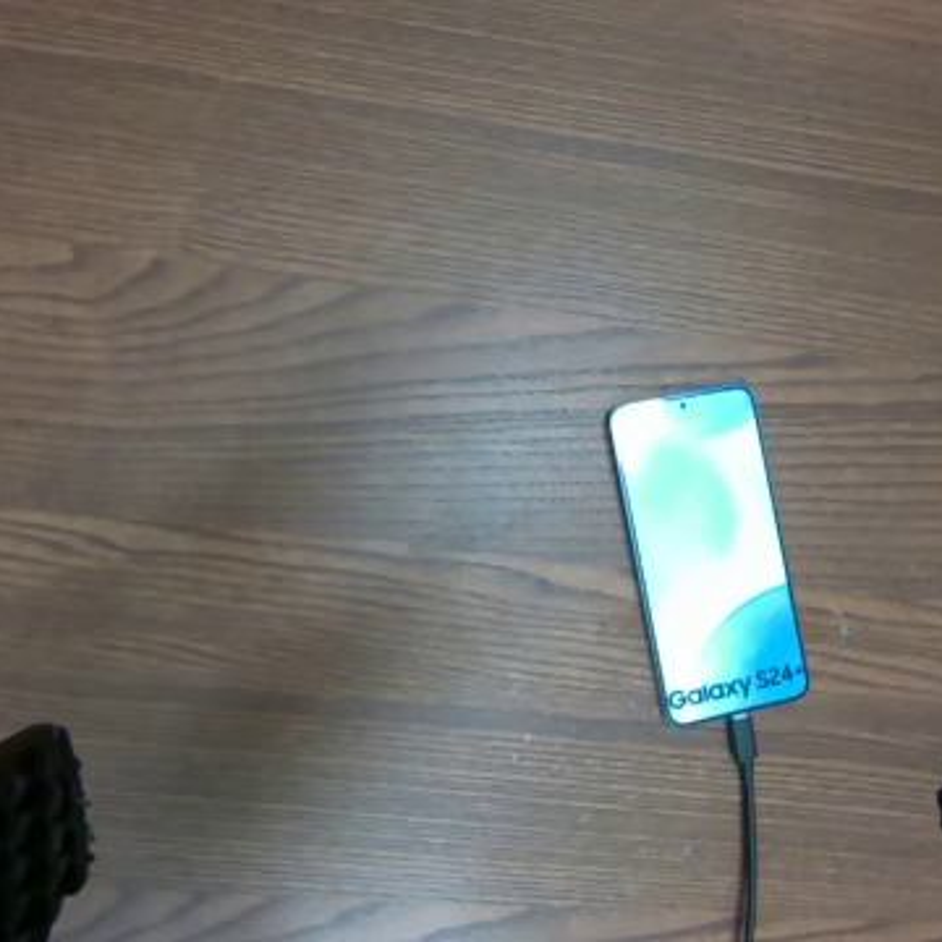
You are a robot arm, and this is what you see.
The charger located at [744, 802] and the phone located at [707, 548] are 12.8 cm apart.
The overall length of the phone located at [707, 548] works out to 15.5 cm.
The span of the phone located at [707, 548] from edge to edge is 7.4 cm.
